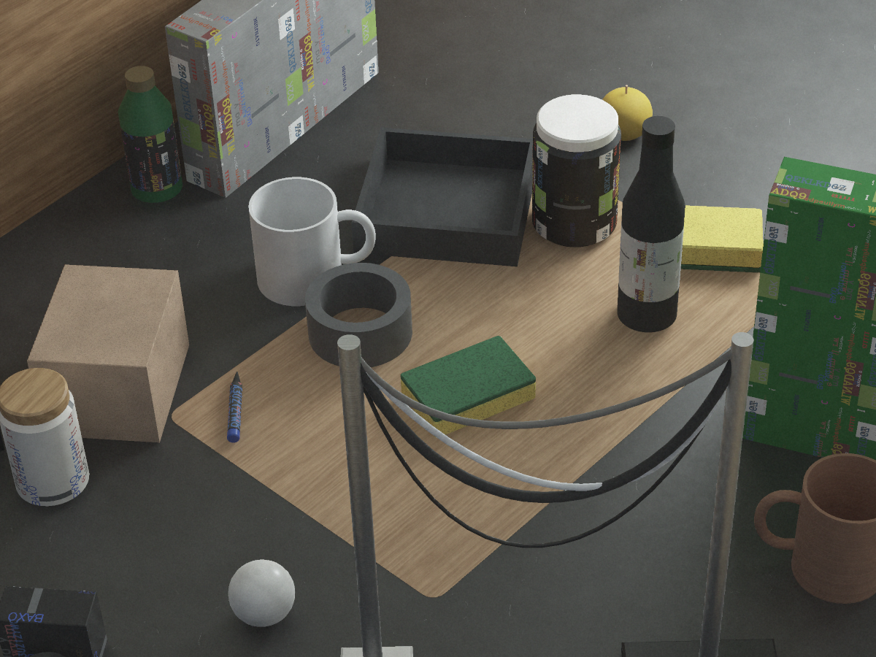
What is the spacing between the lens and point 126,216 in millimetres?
2072

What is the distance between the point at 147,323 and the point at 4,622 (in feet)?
1.11

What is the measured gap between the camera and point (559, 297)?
1956mm

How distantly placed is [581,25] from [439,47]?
176mm

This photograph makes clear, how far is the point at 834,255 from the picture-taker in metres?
1.62

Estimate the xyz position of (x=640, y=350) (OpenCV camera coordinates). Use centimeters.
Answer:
(19.9, 2.1, 189.5)

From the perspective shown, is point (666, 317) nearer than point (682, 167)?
Yes

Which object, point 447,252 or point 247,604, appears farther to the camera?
point 447,252

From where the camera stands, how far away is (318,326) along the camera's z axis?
6.133ft

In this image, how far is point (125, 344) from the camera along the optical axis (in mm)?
1773

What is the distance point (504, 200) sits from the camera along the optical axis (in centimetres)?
207.1

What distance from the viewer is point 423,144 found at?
82.97 inches

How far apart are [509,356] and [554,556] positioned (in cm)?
23.4

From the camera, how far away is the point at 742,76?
2.24m

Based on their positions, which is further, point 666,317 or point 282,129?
point 282,129

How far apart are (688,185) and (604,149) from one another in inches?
7.32

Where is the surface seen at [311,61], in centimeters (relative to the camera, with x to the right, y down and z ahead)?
(-14.0, -29.5, 213.2)
